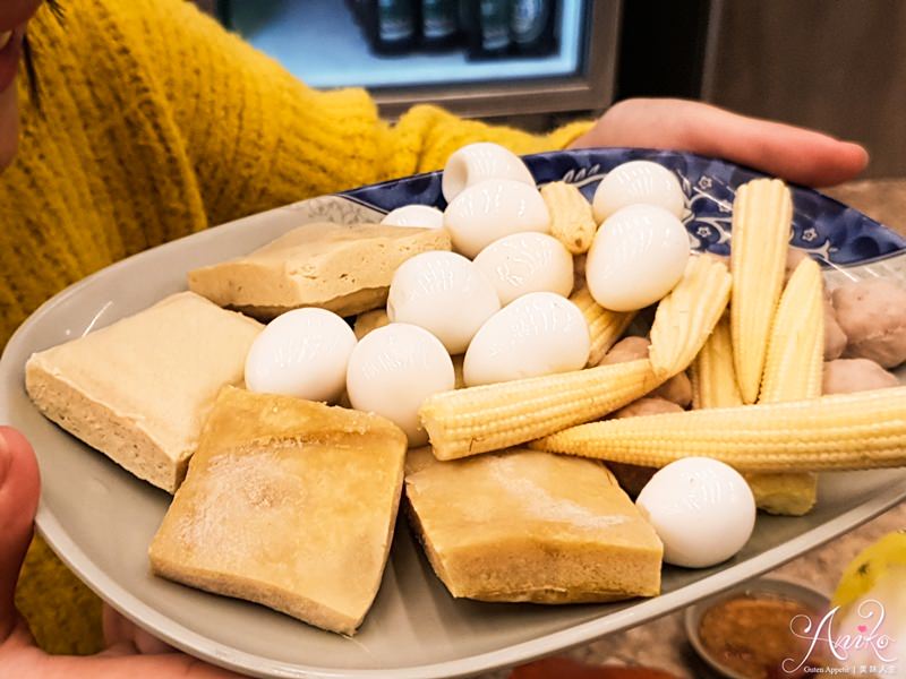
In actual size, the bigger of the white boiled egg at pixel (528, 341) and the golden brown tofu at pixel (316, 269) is the golden brown tofu.
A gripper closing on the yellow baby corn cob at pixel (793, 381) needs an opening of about 0.014 m.
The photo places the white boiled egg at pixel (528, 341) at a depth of 0.327 m.
